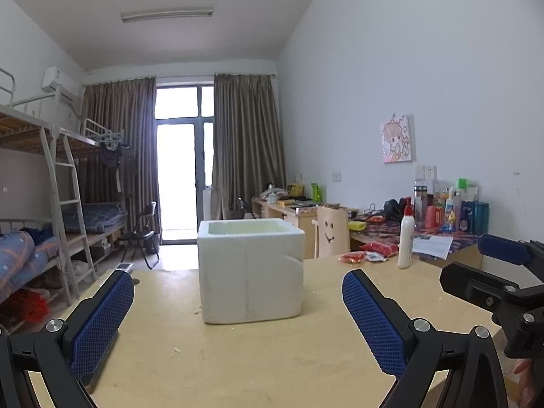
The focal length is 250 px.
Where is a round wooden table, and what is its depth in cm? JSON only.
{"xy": [219, 371], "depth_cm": 27.8}
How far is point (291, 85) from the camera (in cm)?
334.2
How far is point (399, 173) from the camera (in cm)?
143.2
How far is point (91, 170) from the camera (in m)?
3.602
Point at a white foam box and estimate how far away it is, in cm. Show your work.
Location: (251, 269)
Edges: (198, 273), (303, 270)
Size in the image = sqrt((303 - 198)^2 + (273 - 270)^2) = 105 px
True size ≈ 17.6 cm
Distance from the camera = focal length * true size / size in the image = 250 * 17.6 / 105 = 41.9 cm
